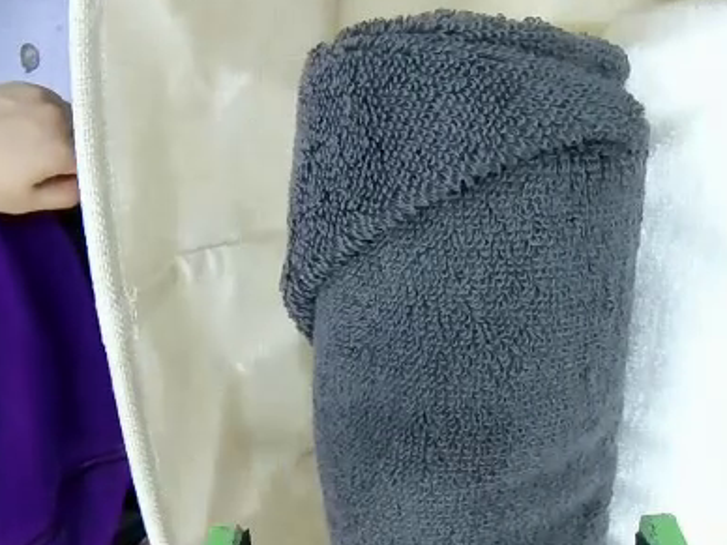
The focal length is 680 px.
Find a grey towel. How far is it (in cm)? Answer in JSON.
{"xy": [467, 184], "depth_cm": 12.6}
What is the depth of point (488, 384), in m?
0.142
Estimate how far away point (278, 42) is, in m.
0.240
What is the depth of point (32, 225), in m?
0.394
